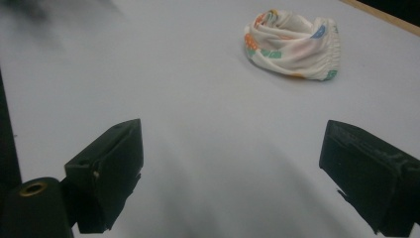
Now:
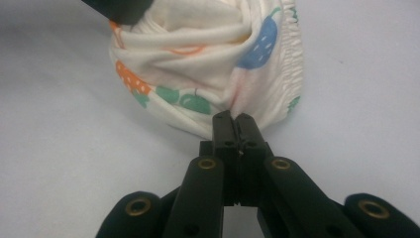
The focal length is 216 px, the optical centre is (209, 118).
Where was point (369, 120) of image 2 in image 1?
[376, 93]
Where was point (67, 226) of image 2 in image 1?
[212, 90]
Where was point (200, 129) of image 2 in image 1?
[279, 67]
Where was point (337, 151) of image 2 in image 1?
[351, 99]
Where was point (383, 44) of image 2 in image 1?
[396, 64]
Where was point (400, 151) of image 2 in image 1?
[392, 109]
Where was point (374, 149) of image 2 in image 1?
[375, 104]
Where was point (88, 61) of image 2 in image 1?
[222, 38]
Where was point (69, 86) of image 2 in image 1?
[213, 46]
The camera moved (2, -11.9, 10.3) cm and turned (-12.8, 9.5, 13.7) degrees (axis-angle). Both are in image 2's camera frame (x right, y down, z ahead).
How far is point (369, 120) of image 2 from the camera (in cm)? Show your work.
In image 1: (376, 93)
Lens distortion: small
With the camera's turn undone = (376, 93) rotated by (12.8, -9.5, -13.7) degrees = (319, 13)
Disparity in y = 13 - 120 = -107 px
Pixels from centre = 13 - 118 = -105 px
Depth = (focal length * move down - pixels from centre * move ahead) / disparity = (216 * (-11.9) - (-105) * 10.3) / (-107) = (-2570.4 - (-1081.5)) / (-107) = -1488.9 / (-107) = 13.9 cm
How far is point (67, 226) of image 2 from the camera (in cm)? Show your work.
In image 1: (212, 90)
Lens distortion: small
With the camera's turn undone = (212, 90) rotated by (12.8, -9.5, -13.7) degrees = (162, 43)
Disparity in y = 43 - 226 = -183 px
Pixels from centre = 43 - 118 = -75 px
Depth = (focal length * move down - pixels from centre * move ahead) / disparity = (216 * (-11.9) - (-75) * 10.3) / (-183) = (-2570.4 - (-772.5)) / (-183) = -1797.9 / (-183) = 9.8 cm
